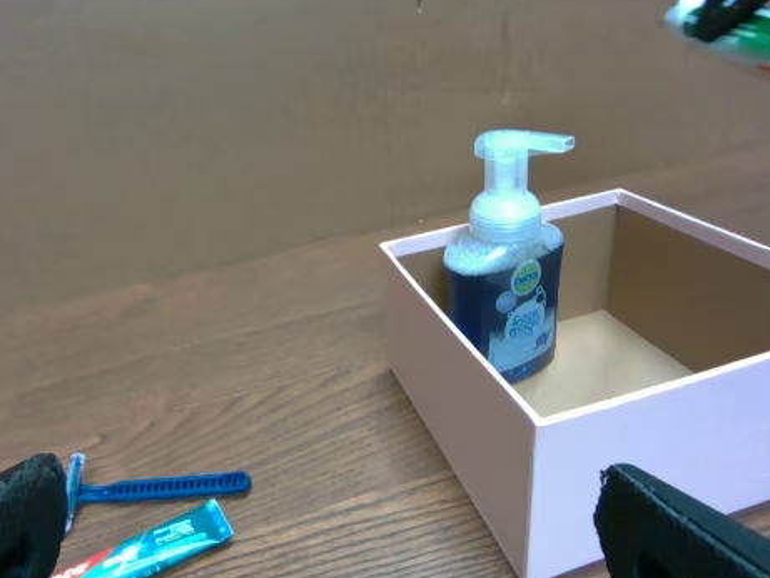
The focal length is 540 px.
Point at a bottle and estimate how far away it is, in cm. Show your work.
Position in the image: (503, 254)
Endpoints: (446, 250), (560, 260)
Size in pixels = sqrt((560 - 446)^2 + (260 - 250)^2) = 114 px
Real size: about 6.8 cm
Distance from the camera = focal length * real size / size in pixels = 540 * 6.8 / 114 = 32.2 cm
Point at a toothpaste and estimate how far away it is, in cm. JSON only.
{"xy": [191, 533], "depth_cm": 28.8}
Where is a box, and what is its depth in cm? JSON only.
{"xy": [704, 383], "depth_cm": 21.0}
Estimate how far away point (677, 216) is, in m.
0.341
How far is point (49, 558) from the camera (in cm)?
9.0
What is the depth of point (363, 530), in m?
0.288
